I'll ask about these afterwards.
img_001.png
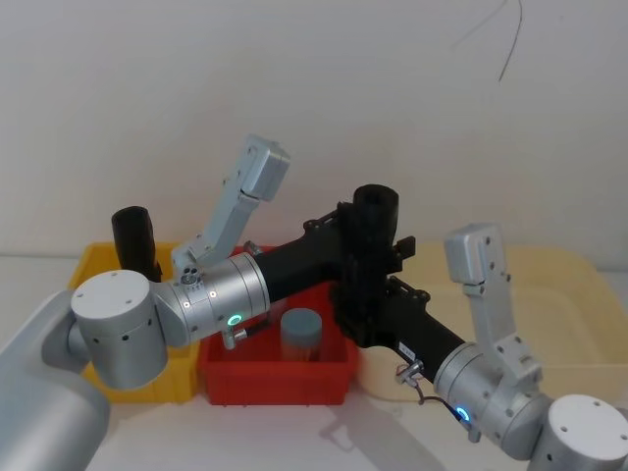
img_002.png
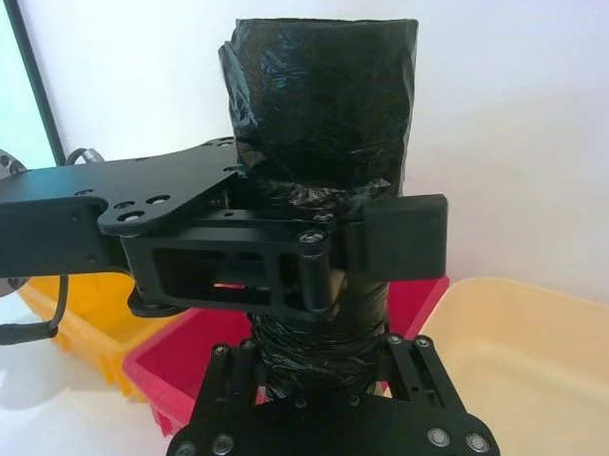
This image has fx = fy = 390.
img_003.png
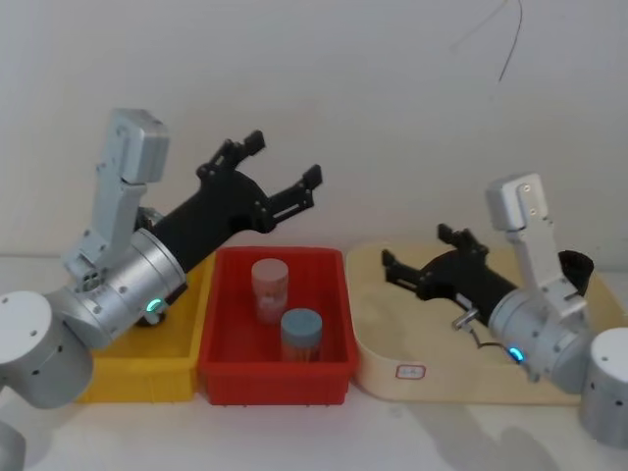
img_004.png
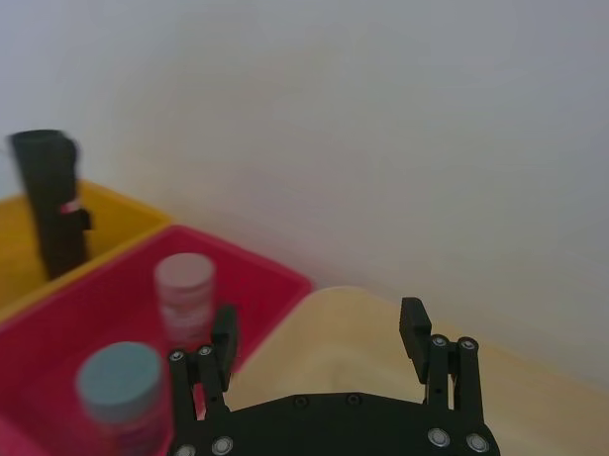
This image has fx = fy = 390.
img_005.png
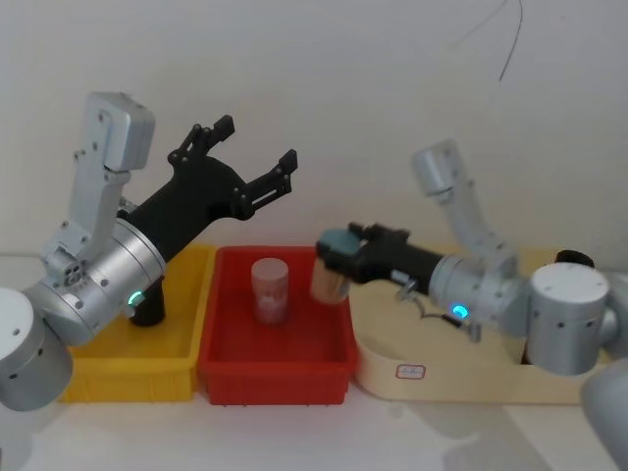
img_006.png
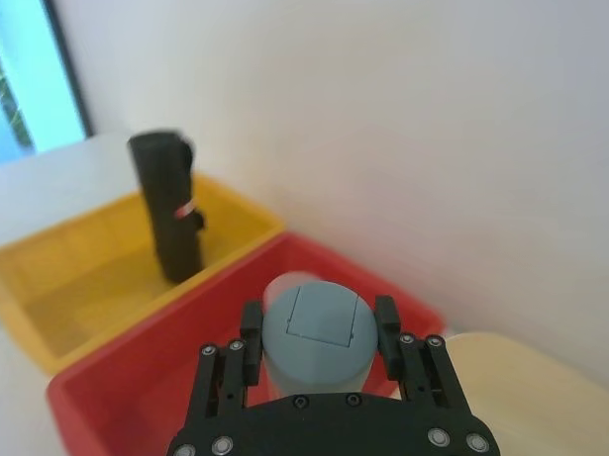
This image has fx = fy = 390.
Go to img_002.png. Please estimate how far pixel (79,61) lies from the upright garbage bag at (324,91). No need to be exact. 75 cm
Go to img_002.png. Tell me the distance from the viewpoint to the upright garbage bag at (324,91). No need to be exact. 9 cm
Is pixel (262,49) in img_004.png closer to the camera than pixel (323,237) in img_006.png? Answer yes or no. Yes
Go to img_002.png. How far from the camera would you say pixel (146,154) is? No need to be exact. 68 cm
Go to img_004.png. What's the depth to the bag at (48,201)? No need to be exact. 37 cm
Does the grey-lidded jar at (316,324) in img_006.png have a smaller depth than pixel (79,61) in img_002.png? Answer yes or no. Yes
